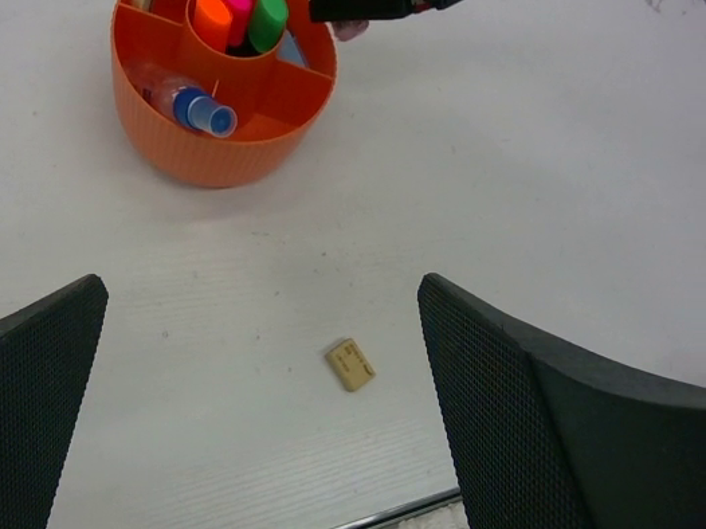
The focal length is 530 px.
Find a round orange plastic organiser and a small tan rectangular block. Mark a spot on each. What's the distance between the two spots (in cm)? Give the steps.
Round orange plastic organiser: pixel (278, 95), depth ~ 37.3 cm
Small tan rectangular block: pixel (346, 360), depth ~ 37.7 cm
Difference in the image plane ~ 19.6 cm
Depth difference = 37.7 - 37.3 = 0.4 cm
Total distance = sqrt(difference in the image plane**2 + depth difference**2) = sqrt(19.6**2 + 0.4**2) = 19.6 cm
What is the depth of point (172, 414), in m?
0.344
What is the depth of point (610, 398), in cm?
6.6
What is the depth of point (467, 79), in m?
0.517
